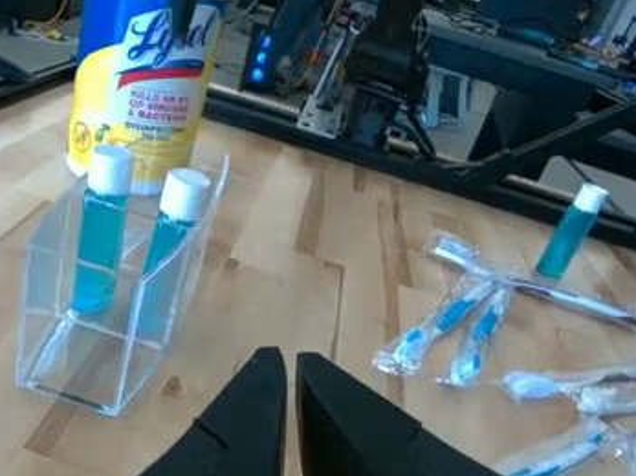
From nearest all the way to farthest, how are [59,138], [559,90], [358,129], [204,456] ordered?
[204,456] < [59,138] < [358,129] < [559,90]

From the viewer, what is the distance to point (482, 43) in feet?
3.644

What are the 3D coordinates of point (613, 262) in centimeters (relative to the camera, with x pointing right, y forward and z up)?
(32.3, 70.5, -2.9)

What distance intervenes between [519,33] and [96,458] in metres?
1.368

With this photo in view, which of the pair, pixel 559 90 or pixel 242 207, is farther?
pixel 559 90

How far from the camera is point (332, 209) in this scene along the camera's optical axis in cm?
58.5

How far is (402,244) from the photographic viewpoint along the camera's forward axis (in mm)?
566

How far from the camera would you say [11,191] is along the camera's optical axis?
42.8 cm

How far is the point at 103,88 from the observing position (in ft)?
1.464

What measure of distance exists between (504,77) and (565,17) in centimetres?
39.5

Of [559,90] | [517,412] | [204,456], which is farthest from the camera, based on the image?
[559,90]

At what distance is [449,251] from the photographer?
571mm

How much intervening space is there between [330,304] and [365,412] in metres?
0.353

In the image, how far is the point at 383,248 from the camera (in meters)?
0.545

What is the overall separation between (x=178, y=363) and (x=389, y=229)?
314mm

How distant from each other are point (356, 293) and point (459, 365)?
0.300ft

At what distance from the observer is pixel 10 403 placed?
0.252 metres

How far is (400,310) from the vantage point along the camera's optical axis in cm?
45.7

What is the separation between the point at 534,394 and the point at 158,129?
1.098 ft

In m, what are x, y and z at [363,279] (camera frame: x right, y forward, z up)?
(0.035, 0.482, -0.033)

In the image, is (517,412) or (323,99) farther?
(323,99)

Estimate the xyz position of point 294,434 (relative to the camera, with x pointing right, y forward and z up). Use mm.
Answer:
(-11, 256, -86)

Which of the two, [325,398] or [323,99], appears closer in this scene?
[325,398]
